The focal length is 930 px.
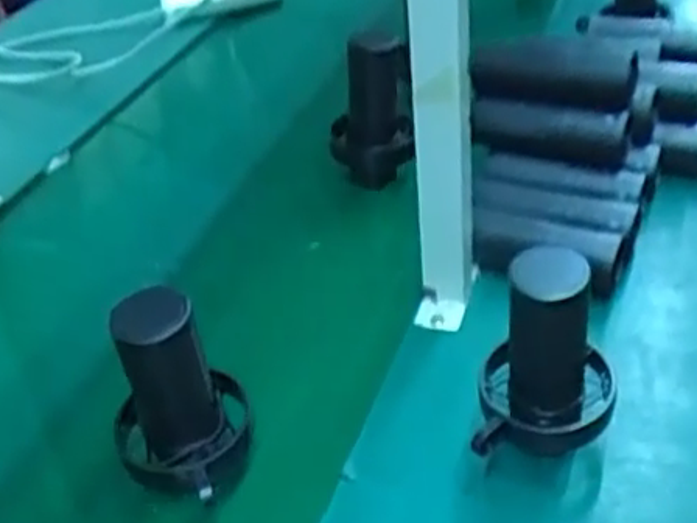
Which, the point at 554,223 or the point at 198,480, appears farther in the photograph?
the point at 554,223

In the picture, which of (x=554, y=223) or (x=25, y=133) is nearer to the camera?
(x=554, y=223)

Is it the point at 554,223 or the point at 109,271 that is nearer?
the point at 554,223

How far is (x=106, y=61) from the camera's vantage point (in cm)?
141.3

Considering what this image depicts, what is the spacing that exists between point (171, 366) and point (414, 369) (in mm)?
244

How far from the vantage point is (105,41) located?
4.672ft

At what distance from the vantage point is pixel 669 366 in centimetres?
77.2

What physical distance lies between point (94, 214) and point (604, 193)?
578 millimetres

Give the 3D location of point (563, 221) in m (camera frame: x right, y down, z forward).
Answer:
(0.201, -0.037, 0.853)

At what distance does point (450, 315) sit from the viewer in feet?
2.720

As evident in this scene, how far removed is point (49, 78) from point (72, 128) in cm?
13.4

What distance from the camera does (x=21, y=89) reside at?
55.96 inches

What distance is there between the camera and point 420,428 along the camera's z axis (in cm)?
74.4

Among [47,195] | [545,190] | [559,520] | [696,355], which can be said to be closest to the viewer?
[559,520]

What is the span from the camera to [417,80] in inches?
29.17

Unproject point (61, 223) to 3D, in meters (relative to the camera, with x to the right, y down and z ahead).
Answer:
(-0.332, -0.044, 1.094)

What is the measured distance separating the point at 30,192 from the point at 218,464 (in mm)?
614

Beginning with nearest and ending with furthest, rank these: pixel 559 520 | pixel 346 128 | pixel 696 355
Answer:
pixel 559 520 → pixel 696 355 → pixel 346 128

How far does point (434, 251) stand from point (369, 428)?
31.5 cm

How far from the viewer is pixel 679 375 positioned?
76.4 cm

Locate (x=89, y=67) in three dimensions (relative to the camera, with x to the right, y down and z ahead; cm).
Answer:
(-39.0, -29.3, 142.0)

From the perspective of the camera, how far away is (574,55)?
0.947 m

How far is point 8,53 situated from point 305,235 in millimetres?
669
